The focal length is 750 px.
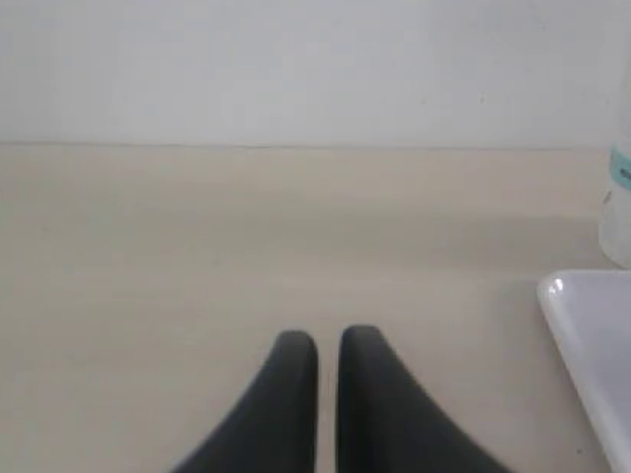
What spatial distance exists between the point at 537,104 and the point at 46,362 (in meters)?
0.47

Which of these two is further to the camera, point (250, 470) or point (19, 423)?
point (19, 423)

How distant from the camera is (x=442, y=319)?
46.5 centimetres

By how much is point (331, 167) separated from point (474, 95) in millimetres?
144

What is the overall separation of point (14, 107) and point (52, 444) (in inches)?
16.18

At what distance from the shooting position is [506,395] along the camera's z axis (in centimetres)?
40.5

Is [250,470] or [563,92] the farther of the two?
[563,92]

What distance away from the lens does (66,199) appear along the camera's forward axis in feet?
2.01

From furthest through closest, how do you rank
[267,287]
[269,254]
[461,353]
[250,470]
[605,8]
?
1. [605,8]
2. [269,254]
3. [267,287]
4. [461,353]
5. [250,470]

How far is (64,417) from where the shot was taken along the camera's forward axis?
1.297 feet

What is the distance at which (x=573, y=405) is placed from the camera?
39.8 centimetres

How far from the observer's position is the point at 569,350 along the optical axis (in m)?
0.43

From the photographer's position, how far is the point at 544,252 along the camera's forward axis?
0.54 m

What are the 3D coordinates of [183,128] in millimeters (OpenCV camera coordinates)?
(-123, -100, 698)

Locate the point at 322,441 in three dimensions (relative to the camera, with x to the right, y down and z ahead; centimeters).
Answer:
(0.1, 3.0, 10.9)

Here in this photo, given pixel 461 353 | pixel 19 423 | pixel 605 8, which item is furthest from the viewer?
pixel 605 8

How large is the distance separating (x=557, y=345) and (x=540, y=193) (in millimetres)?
207

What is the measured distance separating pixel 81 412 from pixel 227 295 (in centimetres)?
12.5

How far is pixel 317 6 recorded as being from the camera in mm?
633

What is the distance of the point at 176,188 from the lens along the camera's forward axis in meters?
0.63

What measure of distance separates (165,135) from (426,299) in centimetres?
33.3

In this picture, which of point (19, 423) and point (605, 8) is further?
point (605, 8)

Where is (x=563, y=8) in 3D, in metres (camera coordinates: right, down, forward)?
(0.208, -0.191, 0.625)
